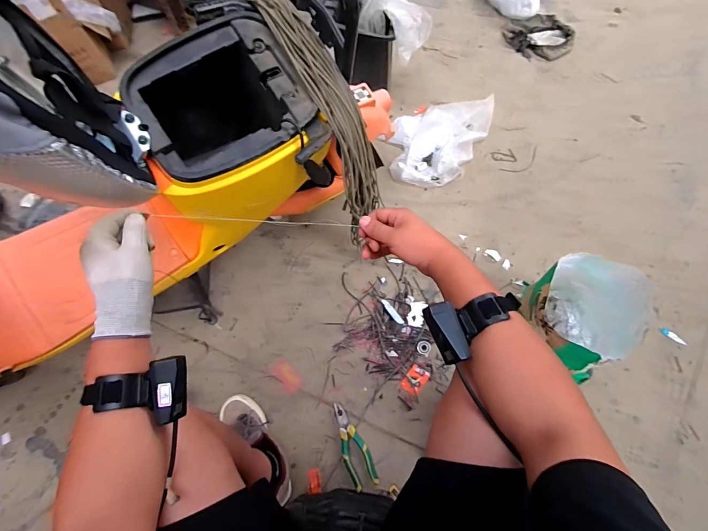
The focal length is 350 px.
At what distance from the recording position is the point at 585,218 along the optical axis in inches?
44.48

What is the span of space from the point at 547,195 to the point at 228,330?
1.107 m

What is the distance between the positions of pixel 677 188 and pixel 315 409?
1.313 meters

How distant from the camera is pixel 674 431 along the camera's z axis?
825 mm

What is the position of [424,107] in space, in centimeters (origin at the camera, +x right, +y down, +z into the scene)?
(27.9, -62.1, 138.0)

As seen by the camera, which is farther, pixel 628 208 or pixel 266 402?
pixel 628 208

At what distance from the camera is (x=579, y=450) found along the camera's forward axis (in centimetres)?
31.0

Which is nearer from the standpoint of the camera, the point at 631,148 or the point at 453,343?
the point at 453,343

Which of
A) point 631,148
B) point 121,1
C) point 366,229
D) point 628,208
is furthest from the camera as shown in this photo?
point 121,1

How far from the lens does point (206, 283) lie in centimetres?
105.1

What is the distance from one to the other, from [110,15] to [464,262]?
1842mm

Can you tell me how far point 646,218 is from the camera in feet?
3.592

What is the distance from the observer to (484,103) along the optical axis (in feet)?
4.527

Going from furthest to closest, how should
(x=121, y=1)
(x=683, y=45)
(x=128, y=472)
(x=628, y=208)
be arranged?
(x=121, y=1) → (x=683, y=45) → (x=628, y=208) → (x=128, y=472)

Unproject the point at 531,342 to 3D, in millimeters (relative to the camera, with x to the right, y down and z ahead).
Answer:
(191, 83, 376)

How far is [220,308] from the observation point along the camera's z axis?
1020 mm

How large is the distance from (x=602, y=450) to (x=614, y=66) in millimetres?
1703

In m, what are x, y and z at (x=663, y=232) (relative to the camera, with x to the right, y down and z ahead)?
(0.939, -0.100, 1.063)

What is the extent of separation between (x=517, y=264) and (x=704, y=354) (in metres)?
0.490

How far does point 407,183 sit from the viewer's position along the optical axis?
1221 mm

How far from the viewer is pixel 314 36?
0.601m

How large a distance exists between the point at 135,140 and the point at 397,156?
2.946 feet

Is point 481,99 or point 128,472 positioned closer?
point 128,472
